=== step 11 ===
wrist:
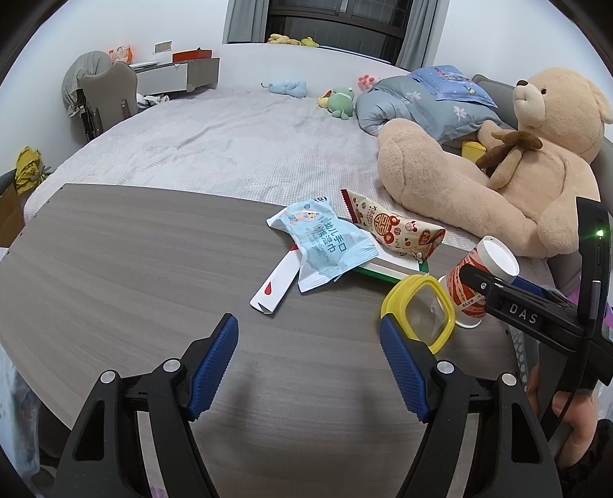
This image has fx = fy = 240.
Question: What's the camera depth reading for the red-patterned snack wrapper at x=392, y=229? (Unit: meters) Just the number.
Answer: 0.211

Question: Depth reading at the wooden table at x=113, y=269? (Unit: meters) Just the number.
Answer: 0.186

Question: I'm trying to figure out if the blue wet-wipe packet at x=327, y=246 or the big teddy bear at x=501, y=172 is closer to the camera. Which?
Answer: blue wet-wipe packet

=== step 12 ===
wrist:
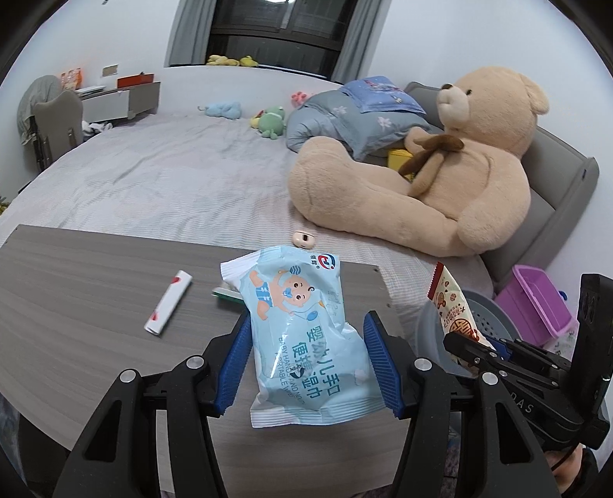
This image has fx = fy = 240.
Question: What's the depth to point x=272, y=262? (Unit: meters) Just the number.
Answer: 0.128

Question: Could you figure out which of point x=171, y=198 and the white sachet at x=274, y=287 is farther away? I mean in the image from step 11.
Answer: point x=171, y=198

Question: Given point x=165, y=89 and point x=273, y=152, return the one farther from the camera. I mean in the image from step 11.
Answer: point x=165, y=89

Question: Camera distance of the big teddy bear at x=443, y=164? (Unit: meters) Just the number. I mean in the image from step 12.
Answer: 0.649

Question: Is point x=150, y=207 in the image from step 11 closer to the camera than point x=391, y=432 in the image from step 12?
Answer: nope

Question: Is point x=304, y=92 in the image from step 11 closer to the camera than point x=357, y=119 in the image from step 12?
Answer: nope

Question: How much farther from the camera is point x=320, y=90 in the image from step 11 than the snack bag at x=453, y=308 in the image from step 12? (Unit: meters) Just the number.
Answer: 1.199

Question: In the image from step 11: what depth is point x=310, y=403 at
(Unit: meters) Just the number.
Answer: 0.142

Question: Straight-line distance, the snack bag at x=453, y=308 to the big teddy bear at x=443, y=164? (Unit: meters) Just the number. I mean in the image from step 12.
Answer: 0.657

